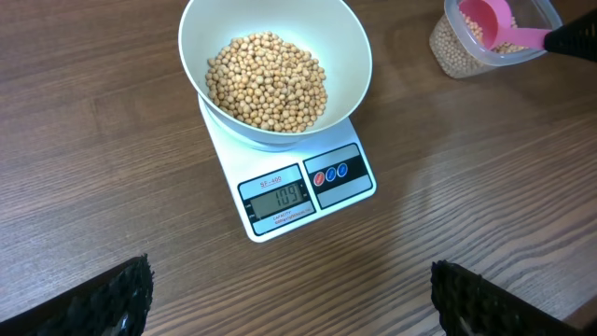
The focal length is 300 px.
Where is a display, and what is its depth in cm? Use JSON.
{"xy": [278, 200], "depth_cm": 31.0}
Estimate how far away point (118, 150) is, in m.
0.30
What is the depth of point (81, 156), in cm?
29.6
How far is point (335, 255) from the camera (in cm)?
32.4
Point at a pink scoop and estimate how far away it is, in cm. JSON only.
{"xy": [498, 18], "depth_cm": 35.2}
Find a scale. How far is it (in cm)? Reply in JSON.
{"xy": [297, 181], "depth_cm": 31.7}
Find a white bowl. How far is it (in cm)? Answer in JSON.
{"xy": [313, 23], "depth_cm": 31.5}
